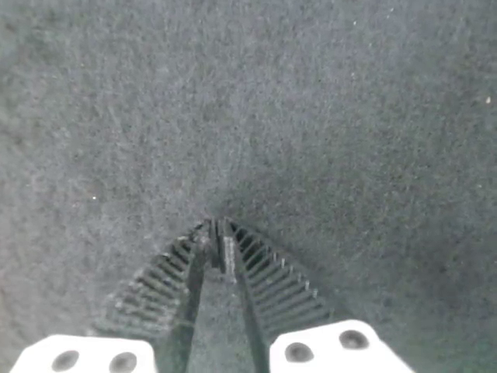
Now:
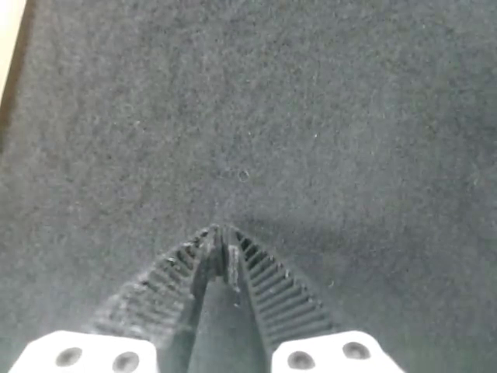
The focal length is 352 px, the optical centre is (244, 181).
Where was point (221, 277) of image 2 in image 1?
moved
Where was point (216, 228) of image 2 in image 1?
moved
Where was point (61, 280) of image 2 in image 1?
out of view
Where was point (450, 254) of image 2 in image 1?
out of view
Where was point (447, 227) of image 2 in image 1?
out of view
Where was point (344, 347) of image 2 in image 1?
on the gripper
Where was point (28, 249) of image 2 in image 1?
out of view
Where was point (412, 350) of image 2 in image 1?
out of view
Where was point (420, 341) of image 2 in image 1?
out of view
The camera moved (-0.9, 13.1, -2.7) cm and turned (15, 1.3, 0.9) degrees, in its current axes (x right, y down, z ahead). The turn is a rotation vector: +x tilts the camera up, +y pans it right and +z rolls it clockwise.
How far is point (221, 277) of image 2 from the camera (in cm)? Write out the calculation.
Match in image 1: it moved, so can't triangulate
Estimated depth ≈ 12.9 cm
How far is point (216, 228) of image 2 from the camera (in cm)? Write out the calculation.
Match in image 1: it moved, so can't triangulate
Estimated depth ≈ 12.3 cm
